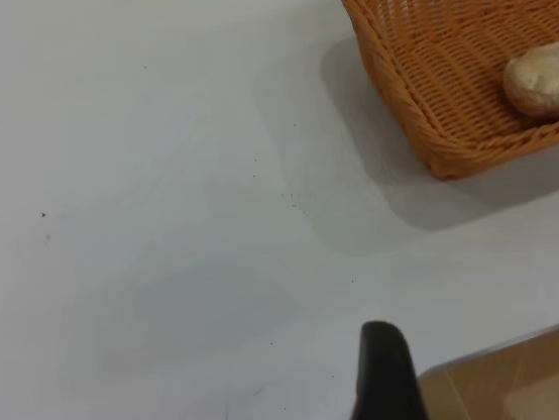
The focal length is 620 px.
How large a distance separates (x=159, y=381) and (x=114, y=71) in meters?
0.277

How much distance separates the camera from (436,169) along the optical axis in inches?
18.27

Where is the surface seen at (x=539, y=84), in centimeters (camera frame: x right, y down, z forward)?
(18.9, -9.1, 45.7)

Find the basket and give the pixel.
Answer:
(430, 107)

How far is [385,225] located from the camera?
46.9cm

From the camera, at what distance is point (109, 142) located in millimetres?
508

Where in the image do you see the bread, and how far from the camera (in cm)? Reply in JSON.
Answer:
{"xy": [552, 76], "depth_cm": 45.6}

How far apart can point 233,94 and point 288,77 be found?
0.165 feet

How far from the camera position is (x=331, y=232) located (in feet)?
1.530

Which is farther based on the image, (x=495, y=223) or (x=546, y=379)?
(x=495, y=223)

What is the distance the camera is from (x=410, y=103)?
1.334ft

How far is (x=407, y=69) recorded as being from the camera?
0.522 meters

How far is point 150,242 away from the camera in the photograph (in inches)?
18.26

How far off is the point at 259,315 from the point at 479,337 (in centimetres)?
15.2

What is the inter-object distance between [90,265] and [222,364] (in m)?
0.125

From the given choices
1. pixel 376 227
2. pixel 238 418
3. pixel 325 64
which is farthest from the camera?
pixel 325 64

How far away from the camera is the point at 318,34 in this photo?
564 millimetres

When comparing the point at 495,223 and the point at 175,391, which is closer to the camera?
the point at 175,391

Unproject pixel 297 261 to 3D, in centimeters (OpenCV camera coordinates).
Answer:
(1.3, 3.9, 45.5)
